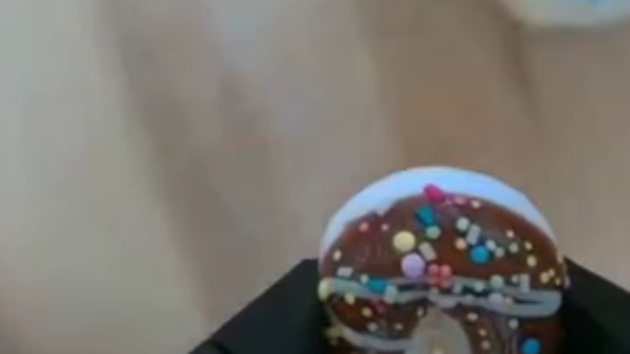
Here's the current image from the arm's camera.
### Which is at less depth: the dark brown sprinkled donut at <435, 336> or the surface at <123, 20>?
The dark brown sprinkled donut at <435, 336>.

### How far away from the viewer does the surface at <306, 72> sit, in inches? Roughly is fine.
Approx. 5in.

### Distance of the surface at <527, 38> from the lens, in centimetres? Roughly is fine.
Approx. 12cm.

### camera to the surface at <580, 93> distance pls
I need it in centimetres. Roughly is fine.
Approx. 12cm.

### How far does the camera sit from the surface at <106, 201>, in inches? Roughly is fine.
Approx. 5in.

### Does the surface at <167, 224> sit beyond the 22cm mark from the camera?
No.

